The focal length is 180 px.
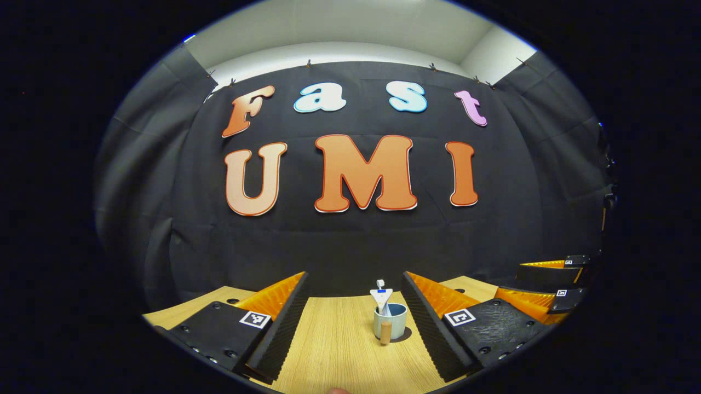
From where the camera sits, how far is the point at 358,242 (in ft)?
1.919

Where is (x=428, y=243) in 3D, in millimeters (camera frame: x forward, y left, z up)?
(589, -289, -178)

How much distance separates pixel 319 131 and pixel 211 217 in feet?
2.007

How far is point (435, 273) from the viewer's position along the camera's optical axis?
0.586 m

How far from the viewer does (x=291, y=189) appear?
59.1cm

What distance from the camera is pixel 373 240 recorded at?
0.587 metres

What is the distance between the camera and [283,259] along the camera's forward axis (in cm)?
57.4

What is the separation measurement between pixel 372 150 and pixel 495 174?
61.7 centimetres

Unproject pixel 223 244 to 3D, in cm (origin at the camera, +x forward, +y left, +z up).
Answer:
(56.5, 52.8, -20.4)

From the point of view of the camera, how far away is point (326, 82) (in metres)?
0.634

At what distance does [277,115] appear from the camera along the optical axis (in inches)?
24.26

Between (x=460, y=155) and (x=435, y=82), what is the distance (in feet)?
1.615

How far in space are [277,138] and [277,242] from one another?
454 mm

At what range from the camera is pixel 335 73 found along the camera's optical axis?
0.639 m
